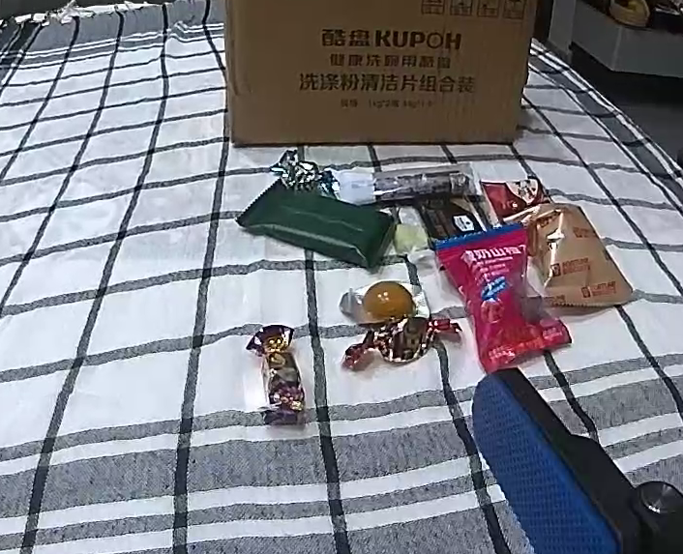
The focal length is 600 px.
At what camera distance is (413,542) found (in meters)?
0.224

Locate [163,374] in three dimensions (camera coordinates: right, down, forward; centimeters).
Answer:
(-8.5, 4.9, 27.8)

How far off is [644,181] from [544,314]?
0.221 metres

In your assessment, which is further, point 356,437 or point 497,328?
point 497,328

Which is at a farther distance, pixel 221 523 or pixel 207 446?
pixel 207 446

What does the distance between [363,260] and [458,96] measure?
0.585ft

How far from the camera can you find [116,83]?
0.542 metres

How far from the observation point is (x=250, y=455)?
9.84 inches

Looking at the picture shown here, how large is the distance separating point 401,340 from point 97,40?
58.8 cm

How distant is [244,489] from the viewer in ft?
0.776

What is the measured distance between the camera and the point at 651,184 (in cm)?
45.0

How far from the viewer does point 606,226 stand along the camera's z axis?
39.8 centimetres

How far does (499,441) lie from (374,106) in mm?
368

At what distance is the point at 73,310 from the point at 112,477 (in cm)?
11.1

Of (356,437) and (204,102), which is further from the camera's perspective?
(204,102)

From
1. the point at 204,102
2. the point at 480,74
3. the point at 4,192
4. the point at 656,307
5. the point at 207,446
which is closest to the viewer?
the point at 207,446

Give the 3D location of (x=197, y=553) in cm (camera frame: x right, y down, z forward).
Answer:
(-5.1, 11.1, 21.2)

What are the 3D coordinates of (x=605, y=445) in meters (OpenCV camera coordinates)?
(0.130, 0.083, 0.261)

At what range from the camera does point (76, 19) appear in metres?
0.710

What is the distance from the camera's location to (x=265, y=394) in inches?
10.81

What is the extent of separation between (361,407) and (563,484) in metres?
0.197

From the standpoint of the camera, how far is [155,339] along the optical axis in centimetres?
29.5

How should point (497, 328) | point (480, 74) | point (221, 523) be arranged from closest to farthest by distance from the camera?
point (221, 523) < point (497, 328) < point (480, 74)
